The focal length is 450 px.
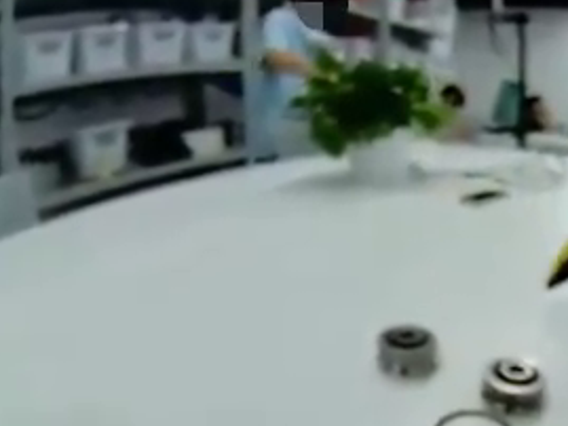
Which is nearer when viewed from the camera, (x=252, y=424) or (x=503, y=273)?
(x=252, y=424)

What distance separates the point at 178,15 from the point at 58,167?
1.178 m

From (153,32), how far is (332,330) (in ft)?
7.503

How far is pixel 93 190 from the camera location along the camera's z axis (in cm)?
220.5

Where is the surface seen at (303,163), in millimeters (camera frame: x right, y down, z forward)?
(59, -164, 1480)

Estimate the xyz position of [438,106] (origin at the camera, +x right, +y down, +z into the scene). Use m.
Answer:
(0.320, -0.243, 0.923)

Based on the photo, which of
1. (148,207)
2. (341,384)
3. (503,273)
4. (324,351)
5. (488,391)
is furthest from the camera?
(148,207)

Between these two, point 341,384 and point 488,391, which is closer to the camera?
point 488,391

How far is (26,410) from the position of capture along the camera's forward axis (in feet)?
0.895

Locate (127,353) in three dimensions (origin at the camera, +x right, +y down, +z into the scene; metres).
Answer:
(-0.133, 0.107, 0.344)

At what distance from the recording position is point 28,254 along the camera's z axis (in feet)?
2.437

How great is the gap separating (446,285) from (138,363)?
0.291m

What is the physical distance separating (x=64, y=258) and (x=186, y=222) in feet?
0.737

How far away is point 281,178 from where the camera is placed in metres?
1.168

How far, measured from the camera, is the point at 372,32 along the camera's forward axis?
369.9cm

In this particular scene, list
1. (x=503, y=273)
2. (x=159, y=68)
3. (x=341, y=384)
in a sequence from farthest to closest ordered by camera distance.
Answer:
(x=159, y=68) > (x=503, y=273) > (x=341, y=384)

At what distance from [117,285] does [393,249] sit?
335mm

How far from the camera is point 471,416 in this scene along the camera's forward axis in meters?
0.221

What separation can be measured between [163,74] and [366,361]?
242.0cm

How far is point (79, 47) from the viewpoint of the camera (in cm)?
201.2

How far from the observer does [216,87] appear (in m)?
3.046

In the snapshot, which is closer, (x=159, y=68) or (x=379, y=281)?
(x=379, y=281)

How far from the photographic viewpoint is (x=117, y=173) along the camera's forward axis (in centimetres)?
233.5
